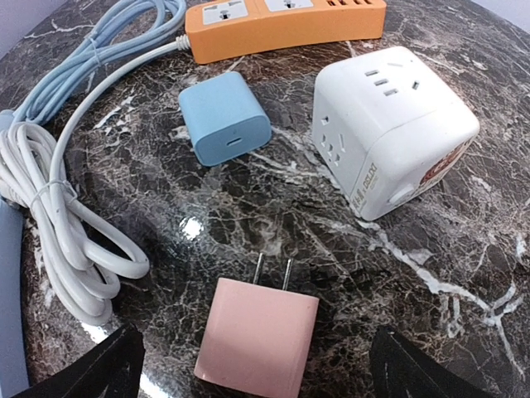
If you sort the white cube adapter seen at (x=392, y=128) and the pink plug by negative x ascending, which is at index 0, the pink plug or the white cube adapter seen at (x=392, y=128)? the white cube adapter
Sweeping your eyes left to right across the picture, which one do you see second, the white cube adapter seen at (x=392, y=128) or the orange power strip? the white cube adapter
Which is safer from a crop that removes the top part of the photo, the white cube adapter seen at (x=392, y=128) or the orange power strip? the white cube adapter
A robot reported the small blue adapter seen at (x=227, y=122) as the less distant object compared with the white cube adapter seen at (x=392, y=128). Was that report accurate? no
